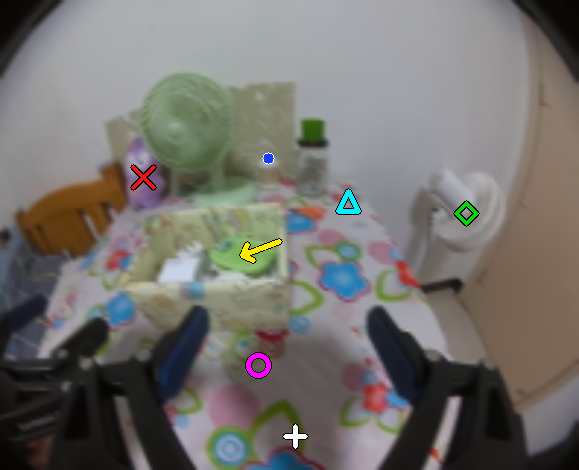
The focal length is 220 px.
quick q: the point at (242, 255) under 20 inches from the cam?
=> yes
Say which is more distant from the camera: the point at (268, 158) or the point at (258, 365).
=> the point at (268, 158)
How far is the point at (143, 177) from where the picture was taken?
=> roughly 19.3 inches
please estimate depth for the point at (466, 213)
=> roughly 20.0 inches
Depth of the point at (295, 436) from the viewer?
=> roughly 6.6 inches
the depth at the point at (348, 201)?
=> roughly 20.3 inches
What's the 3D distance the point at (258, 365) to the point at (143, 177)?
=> roughly 21.7 inches
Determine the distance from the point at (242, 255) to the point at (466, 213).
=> roughly 25.5 inches
